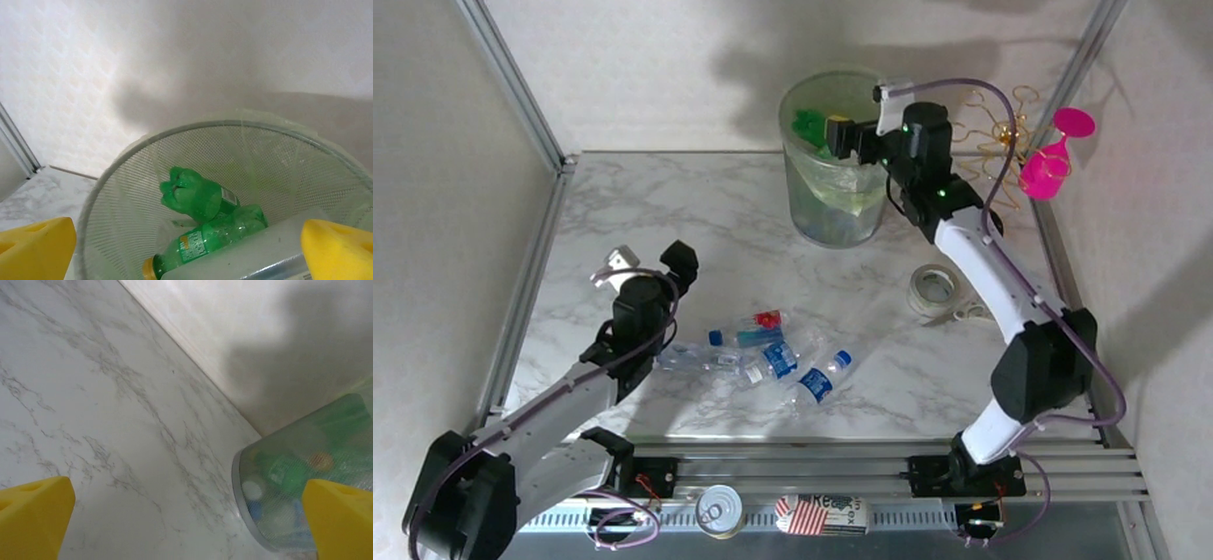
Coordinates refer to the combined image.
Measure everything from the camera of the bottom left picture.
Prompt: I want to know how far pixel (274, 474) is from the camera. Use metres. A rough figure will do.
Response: 0.37

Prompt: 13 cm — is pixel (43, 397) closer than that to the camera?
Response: No.

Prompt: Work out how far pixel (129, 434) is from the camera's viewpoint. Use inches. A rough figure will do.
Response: 12

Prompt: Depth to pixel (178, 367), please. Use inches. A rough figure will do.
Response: 19

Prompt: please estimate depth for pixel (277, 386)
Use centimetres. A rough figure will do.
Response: 53

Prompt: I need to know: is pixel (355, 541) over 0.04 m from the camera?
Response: Yes.

